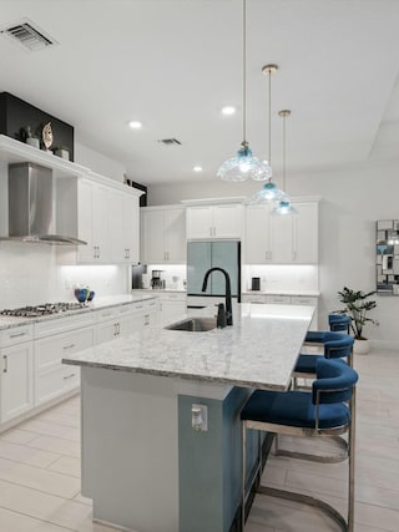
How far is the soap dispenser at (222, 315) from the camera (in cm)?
278.5
